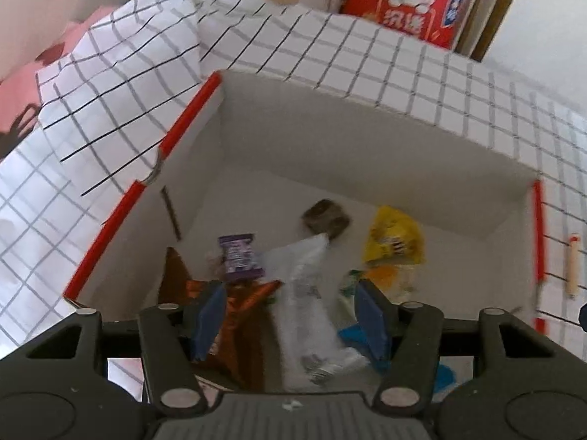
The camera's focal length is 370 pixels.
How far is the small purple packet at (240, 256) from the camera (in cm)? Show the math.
True size ≈ 2.5 cm
Edges: (223, 260), (255, 254)
Size in pixels = √((255 − 223)² + (260 − 254)²) = 33 px
Distance = focal length × true size ÷ size in pixels = 370 × 2.5 ÷ 33 = 28.0 cm
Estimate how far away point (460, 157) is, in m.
0.268
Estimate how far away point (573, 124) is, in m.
0.455
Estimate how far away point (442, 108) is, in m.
0.433
